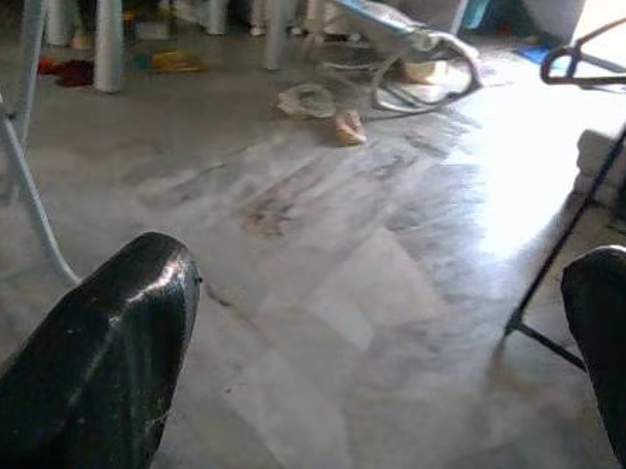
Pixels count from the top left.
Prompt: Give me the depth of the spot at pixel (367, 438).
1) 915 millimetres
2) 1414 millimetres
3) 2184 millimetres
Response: 1) 915 millimetres

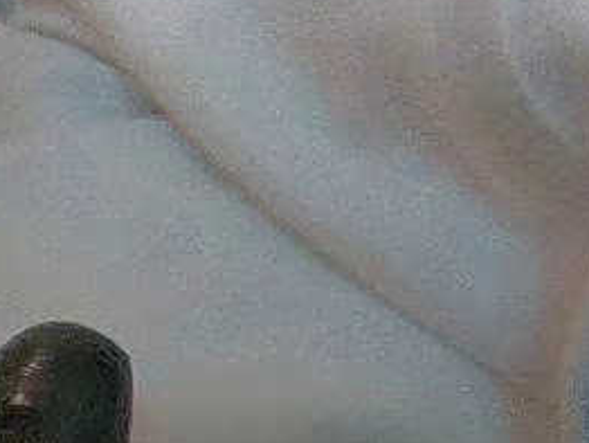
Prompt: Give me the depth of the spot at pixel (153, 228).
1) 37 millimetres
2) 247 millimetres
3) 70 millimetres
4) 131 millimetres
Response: 4) 131 millimetres

